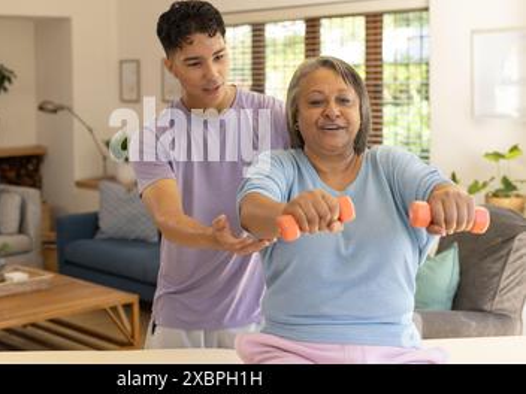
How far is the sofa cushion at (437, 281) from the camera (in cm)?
316.4
